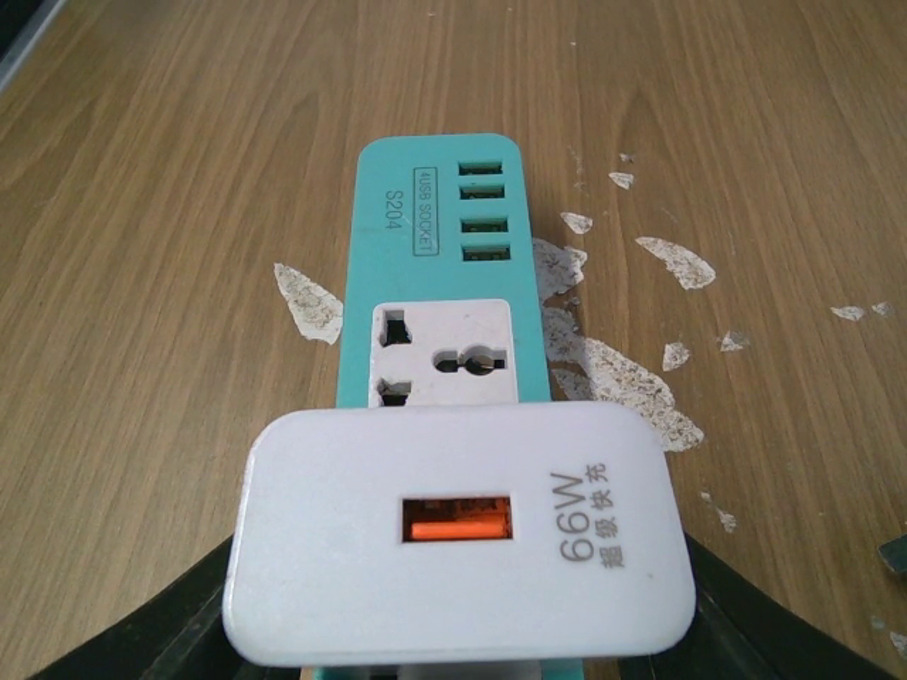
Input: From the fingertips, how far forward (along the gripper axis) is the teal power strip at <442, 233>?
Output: 7.5 cm.
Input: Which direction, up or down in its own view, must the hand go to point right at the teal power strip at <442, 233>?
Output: Up.
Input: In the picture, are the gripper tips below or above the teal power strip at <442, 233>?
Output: Below.
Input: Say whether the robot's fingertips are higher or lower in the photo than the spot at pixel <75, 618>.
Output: Higher.
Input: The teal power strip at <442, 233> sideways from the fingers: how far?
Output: Left: 0.4 cm.
